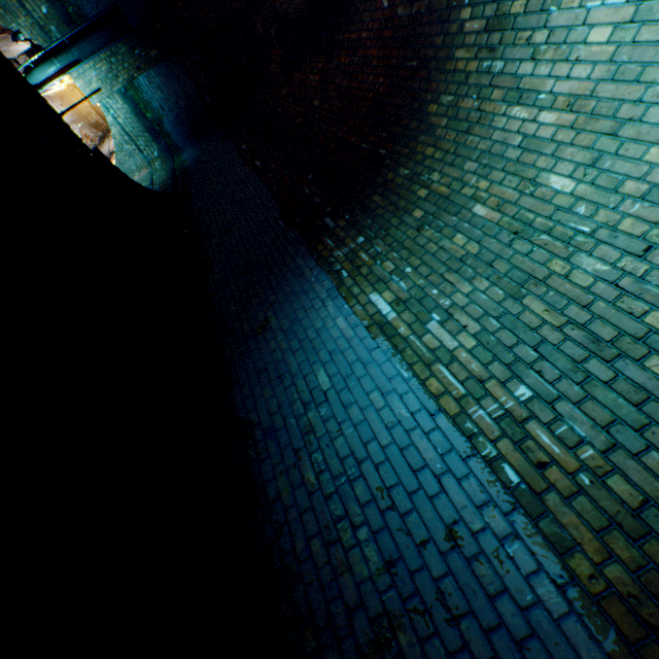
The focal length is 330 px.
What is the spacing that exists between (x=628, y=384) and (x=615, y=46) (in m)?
2.08

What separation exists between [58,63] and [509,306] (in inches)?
456

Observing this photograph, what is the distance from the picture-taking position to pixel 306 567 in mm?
1864

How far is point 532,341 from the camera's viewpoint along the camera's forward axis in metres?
2.04

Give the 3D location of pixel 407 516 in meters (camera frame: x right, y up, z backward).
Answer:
(0.43, -1.03, -1.81)

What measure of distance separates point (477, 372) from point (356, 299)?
4.11 ft

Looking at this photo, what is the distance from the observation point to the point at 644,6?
6.24 feet

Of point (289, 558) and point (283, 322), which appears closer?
point (289, 558)

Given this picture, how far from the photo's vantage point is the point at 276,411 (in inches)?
103

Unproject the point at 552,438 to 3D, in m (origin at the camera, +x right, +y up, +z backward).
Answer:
(1.17, -0.57, -1.73)

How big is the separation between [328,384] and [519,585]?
156cm

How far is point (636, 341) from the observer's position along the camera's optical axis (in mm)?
1737

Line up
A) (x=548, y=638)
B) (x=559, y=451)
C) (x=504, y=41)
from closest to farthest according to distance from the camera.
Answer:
(x=548, y=638)
(x=559, y=451)
(x=504, y=41)

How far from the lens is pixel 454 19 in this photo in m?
3.12

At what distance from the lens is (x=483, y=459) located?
1816 mm

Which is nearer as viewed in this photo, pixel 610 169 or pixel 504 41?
pixel 610 169

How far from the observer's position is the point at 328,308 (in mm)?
3082

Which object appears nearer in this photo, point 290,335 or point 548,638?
point 548,638

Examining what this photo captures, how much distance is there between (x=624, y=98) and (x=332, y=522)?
3.12m

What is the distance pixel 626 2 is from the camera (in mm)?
1970

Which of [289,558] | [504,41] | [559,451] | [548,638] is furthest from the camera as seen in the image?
[504,41]

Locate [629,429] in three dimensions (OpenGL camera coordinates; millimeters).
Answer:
(1453, -486, -1595)

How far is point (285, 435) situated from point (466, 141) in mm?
2994
